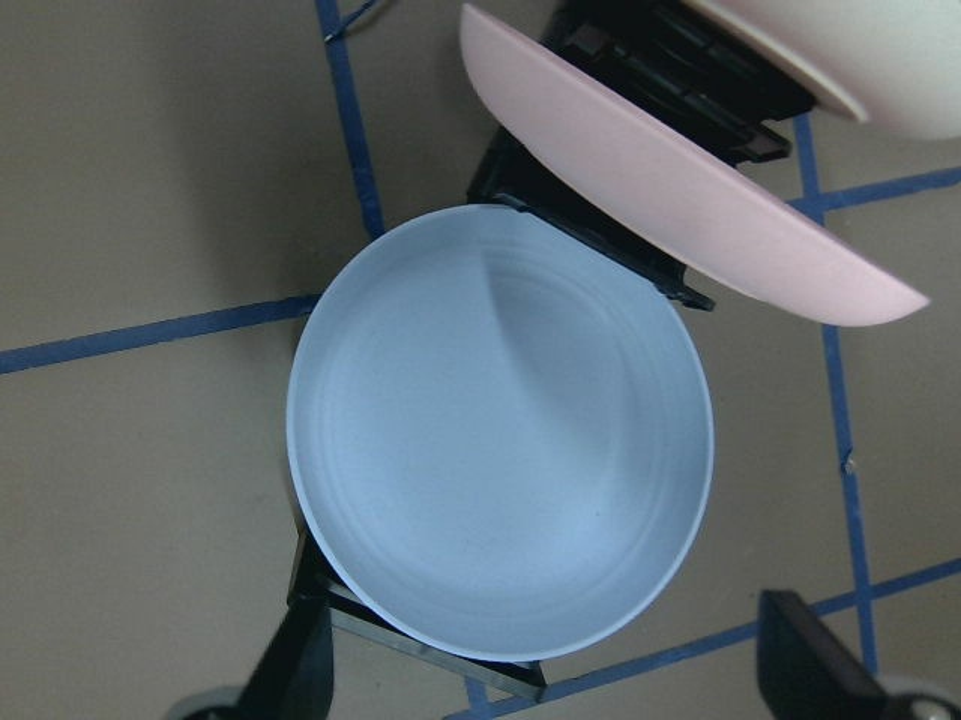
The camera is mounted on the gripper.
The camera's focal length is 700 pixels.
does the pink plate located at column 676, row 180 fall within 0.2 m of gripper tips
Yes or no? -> Yes.
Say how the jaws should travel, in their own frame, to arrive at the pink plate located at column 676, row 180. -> Right 0.038 m, then up 0.102 m, then forward 0.036 m.
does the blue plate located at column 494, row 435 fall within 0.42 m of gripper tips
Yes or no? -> Yes.
